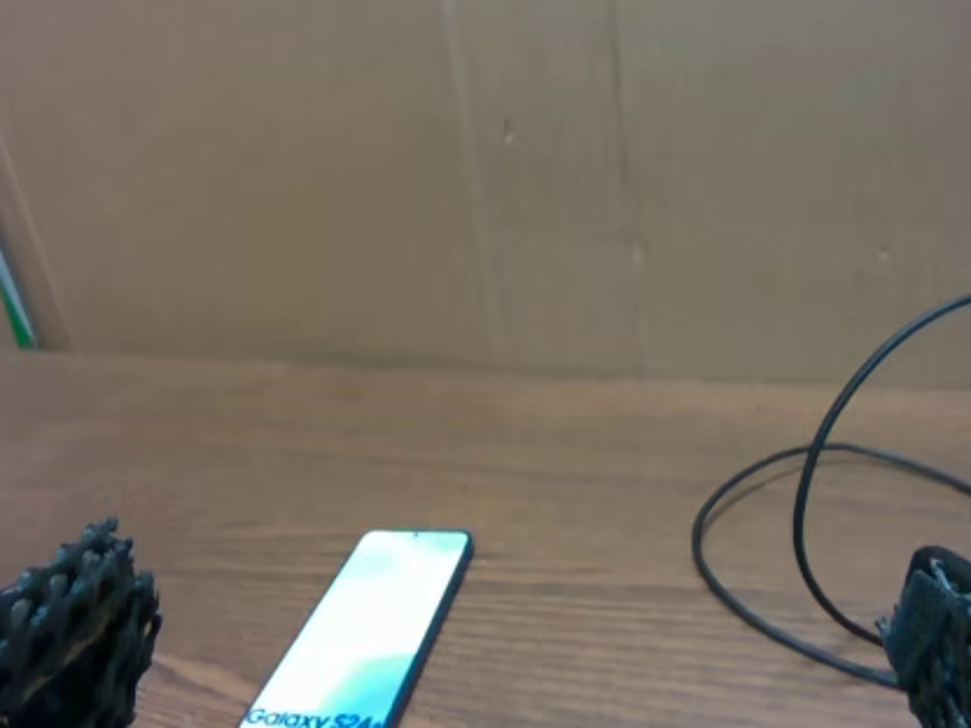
**Question:** Is the phone within a radius of 48 cm around the gripper fingertips?
**Answer:** Yep.

